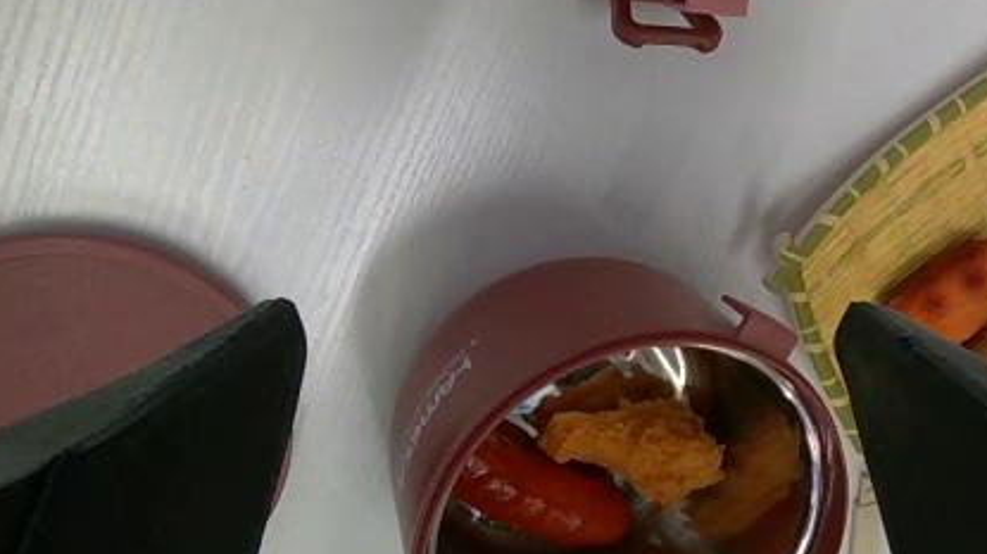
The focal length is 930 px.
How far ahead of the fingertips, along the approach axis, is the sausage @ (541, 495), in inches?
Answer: 2.4 in
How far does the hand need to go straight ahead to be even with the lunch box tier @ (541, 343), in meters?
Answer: 0.067 m
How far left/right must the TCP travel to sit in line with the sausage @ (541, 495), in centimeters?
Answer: 1.6 cm left
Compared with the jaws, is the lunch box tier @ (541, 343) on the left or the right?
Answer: left
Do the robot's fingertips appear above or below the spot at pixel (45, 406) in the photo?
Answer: above
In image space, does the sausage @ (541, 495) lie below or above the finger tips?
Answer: below
